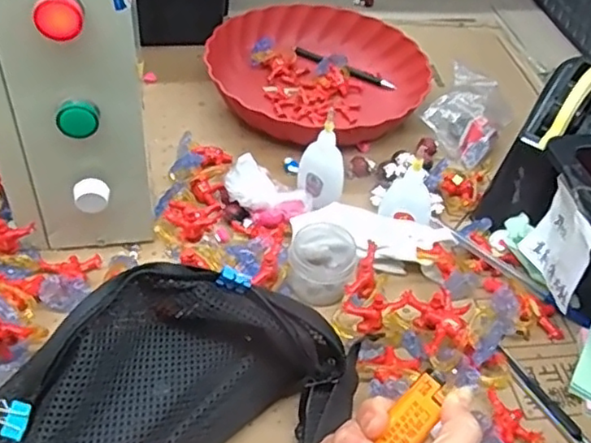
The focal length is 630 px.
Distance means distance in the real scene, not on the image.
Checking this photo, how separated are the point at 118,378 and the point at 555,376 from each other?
328 millimetres

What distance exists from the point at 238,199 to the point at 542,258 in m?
0.26

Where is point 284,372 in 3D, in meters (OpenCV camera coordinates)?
(-0.008, 0.105, 0.442)

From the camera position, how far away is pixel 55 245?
534 mm

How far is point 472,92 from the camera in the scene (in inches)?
27.40

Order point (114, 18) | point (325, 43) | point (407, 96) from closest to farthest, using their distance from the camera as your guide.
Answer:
point (114, 18), point (407, 96), point (325, 43)

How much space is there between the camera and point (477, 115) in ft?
2.21

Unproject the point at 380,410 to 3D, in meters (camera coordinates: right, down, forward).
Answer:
(0.045, 0.102, 0.343)

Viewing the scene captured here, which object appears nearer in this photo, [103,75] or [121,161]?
[103,75]

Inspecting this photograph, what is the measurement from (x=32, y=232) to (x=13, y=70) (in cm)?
14.7

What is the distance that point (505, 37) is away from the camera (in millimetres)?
902

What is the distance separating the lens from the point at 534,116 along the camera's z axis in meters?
0.61

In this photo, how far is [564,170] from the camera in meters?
0.51

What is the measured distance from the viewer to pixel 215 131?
676 mm

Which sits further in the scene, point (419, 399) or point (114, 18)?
point (114, 18)

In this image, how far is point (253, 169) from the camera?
55.7 centimetres

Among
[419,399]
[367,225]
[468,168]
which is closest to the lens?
[419,399]

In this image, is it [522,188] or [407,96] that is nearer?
[522,188]

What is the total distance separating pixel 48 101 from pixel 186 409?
0.23 m

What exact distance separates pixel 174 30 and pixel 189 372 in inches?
19.15

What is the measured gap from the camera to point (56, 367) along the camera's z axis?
0.35m

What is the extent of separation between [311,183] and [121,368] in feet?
0.90

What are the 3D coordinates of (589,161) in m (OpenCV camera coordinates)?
(0.287, -0.058, 0.616)
